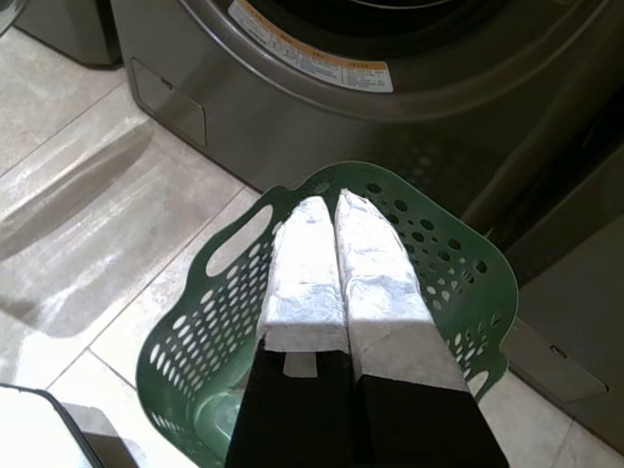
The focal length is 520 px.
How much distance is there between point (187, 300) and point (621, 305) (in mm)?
505

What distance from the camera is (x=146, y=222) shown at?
35.42 inches

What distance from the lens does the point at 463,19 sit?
0.53 m

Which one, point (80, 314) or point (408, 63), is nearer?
point (408, 63)

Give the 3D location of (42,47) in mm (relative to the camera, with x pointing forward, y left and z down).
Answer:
(1044, 553, -383)

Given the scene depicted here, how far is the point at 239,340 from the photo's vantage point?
781mm

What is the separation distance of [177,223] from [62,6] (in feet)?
1.44

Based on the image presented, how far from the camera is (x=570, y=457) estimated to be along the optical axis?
0.84 meters

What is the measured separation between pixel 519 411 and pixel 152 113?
0.83 meters

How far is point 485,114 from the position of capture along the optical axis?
0.57m

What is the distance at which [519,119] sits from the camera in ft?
1.81

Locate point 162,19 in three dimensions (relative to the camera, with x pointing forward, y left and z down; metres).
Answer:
(0.745, 0.216, -0.309)

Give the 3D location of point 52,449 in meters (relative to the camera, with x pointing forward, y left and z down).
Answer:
(0.502, 0.256, 0.213)

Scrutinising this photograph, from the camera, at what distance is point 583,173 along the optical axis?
1.840 ft

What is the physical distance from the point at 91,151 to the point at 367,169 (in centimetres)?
58.7

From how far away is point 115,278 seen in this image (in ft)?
2.78

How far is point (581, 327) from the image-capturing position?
691 mm

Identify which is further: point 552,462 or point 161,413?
point 552,462

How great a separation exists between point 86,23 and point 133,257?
444 mm

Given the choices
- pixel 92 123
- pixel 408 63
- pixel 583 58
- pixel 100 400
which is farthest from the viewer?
pixel 92 123

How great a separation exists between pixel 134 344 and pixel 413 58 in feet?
1.89

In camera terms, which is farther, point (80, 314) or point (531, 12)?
point (80, 314)

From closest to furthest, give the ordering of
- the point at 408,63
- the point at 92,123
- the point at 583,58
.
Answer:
1. the point at 583,58
2. the point at 408,63
3. the point at 92,123
